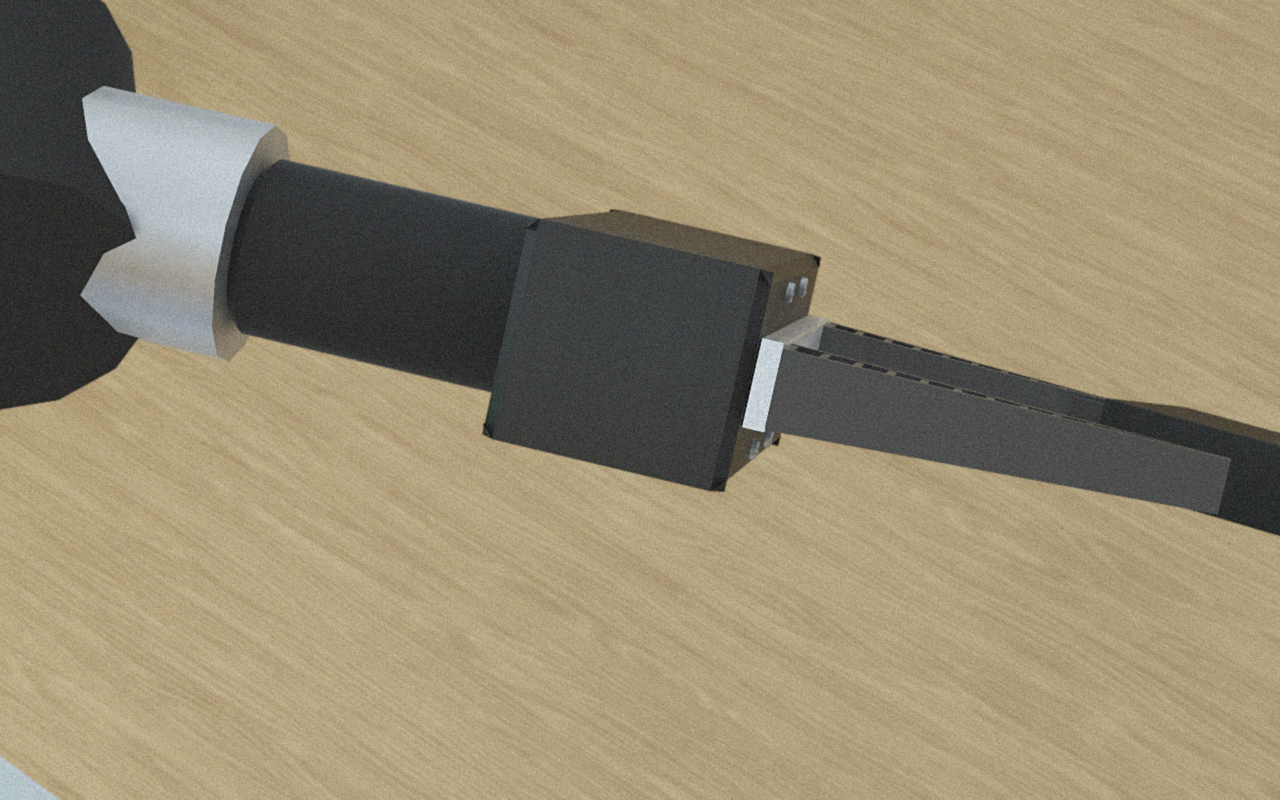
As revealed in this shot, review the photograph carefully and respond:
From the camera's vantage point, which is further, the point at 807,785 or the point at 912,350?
the point at 807,785

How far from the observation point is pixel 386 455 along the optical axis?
2.322 m

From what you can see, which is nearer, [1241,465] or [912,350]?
[1241,465]

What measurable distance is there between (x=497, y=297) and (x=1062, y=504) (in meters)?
1.487

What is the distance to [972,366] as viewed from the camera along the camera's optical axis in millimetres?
859

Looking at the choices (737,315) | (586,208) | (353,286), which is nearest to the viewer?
(737,315)

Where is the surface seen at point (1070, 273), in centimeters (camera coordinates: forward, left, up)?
(241.3, -30.9, 9.1)

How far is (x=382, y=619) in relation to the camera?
7.276 ft

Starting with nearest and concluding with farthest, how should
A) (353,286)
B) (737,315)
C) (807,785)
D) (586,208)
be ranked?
(737,315), (353,286), (807,785), (586,208)

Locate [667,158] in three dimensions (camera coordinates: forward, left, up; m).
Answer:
(2.522, -0.021, 0.181)

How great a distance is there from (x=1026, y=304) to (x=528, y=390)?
1656 mm

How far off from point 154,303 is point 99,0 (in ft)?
0.310

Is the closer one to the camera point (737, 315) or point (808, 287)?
point (737, 315)

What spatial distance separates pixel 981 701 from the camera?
214.4cm

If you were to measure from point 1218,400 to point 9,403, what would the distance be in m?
1.576

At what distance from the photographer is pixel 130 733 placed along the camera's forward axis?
7.091 ft

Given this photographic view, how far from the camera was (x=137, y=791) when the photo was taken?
2128 millimetres

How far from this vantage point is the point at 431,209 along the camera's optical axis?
2.691 ft

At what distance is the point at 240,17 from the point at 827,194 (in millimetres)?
512

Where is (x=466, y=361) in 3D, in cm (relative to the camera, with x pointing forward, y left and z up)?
(81.6, 4.2, 0.9)

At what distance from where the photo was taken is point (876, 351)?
0.862 m

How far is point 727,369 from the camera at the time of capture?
75.9cm

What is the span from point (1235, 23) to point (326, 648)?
0.896 metres
